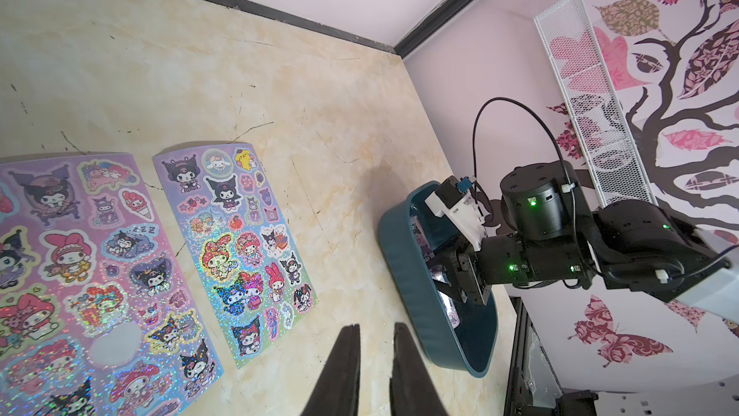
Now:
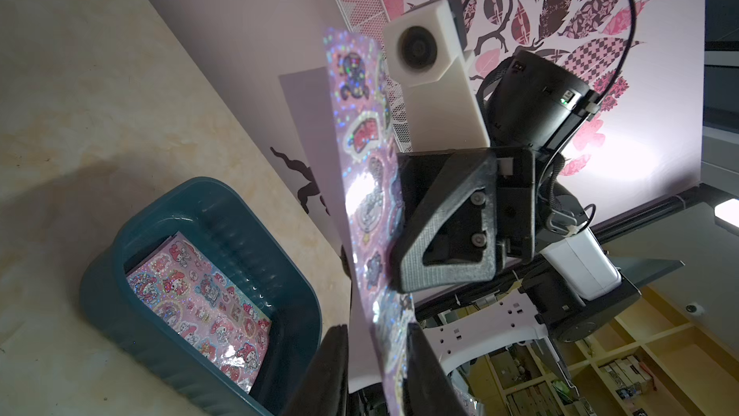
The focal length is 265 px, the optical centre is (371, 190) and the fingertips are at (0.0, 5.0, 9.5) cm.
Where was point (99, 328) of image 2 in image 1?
[381, 250]
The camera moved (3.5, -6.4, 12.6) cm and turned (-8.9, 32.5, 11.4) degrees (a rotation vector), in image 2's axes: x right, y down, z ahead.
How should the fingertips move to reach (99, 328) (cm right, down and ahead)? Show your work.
Match in image 1: (381, 250)
Lens distortion: small
With the camera's turn undone = (381, 250) rotated by (8.9, -32.5, -11.4) degrees = (228, 225)
Parallax in x = 228 - 99 = 129 px
Pixels from centre = 228 - 371 = -143 px
Depth = (focal length * move right - pixels from centre * move ahead) / parallax = (265 * 3.5 - (-143) * 12.6) / 129 = (927.5 - (-1801.8)) / 129 = 2729.3 / 129 = 21.2 cm
Right of the camera: about -21.8 cm
Down from the camera: about 10.4 cm
Offset = (right, down, depth) - fingertips = (-21.8, 10.4, 21.2) - (0.0, 5.0, 9.5) = (-21.8, 5.4, 11.7) cm
If I closed now, would that point be between the fingertips? no
